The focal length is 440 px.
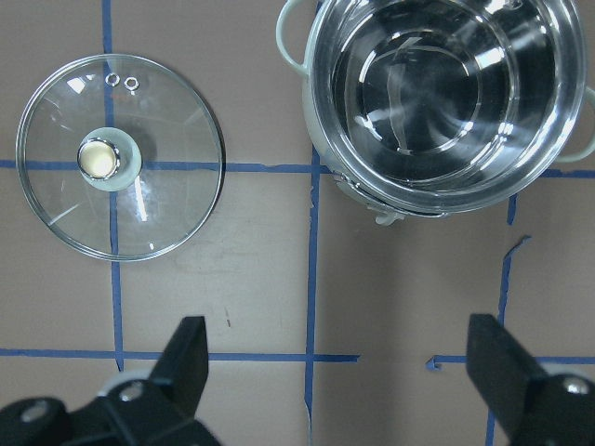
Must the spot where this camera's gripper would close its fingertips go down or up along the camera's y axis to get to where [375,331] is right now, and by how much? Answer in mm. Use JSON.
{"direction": "down", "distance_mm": 98}

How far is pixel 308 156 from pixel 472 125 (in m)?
0.183

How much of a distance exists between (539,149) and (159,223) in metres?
0.409

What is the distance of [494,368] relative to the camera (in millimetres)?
124

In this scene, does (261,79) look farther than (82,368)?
No

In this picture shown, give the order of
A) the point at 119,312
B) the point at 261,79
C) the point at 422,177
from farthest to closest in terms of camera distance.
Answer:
the point at 119,312, the point at 261,79, the point at 422,177

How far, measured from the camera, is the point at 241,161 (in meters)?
0.509

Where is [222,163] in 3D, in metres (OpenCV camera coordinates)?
(-0.096, -0.067, 0.504)

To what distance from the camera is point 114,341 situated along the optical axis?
0.538 m

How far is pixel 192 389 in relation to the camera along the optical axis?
0.418ft

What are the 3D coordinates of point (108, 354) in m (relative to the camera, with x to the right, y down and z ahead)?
(-0.245, 0.166, 0.540)

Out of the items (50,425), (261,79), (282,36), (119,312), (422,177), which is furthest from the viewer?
(119,312)

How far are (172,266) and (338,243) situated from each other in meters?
0.203

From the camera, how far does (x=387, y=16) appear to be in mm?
432

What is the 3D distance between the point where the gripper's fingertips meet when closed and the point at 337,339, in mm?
398

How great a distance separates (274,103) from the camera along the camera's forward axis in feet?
1.640

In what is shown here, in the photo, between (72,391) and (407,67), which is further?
(72,391)

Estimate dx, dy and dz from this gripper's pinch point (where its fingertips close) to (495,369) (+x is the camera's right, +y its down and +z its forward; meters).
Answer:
(0.042, 0.003, -0.036)

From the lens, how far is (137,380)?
0.347 feet

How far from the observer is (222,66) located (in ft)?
1.619

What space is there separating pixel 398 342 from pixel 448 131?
262 mm

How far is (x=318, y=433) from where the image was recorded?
1.835 feet

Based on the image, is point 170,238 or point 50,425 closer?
point 50,425

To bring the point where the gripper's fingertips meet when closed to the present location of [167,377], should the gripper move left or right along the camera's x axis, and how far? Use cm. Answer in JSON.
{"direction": "left", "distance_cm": 4.6}

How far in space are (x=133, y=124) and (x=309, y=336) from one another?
32.9cm

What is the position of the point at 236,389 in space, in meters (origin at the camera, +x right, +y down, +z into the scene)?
(-0.087, 0.213, 0.550)

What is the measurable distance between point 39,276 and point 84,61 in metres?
0.260
